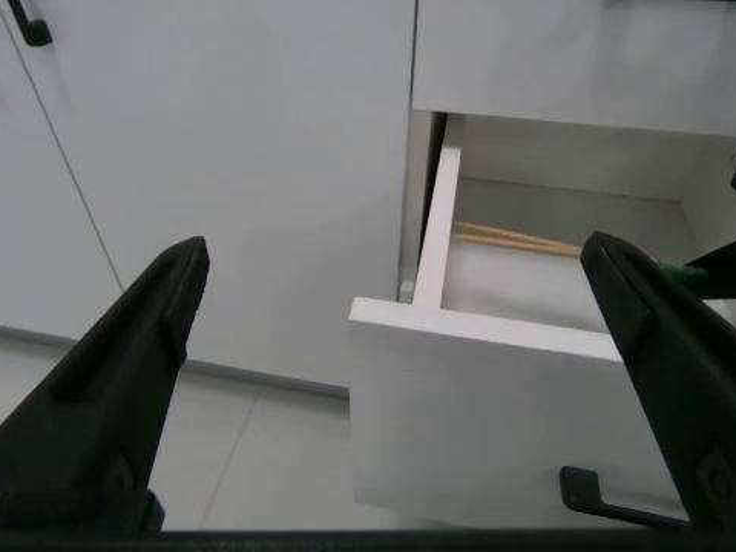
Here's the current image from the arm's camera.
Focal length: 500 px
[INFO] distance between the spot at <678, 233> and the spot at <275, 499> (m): 0.627
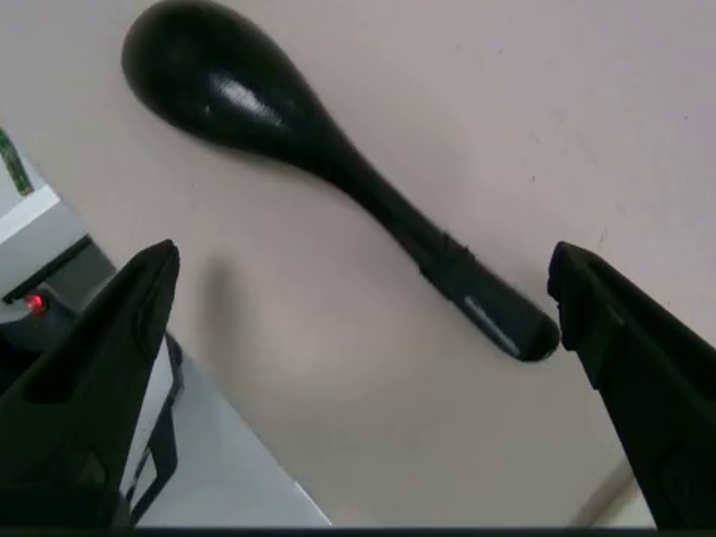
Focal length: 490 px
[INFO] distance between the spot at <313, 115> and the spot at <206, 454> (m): 0.814
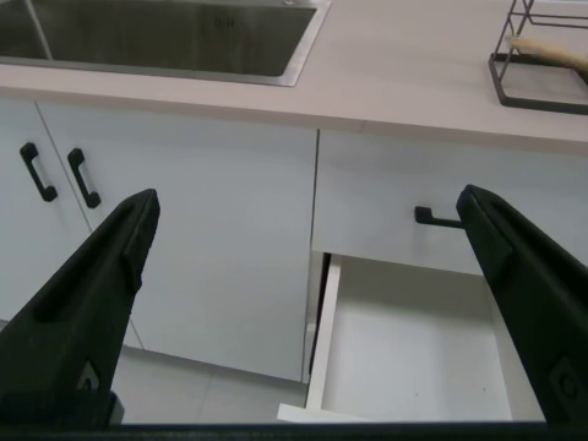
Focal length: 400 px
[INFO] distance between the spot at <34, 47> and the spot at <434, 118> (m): 0.909
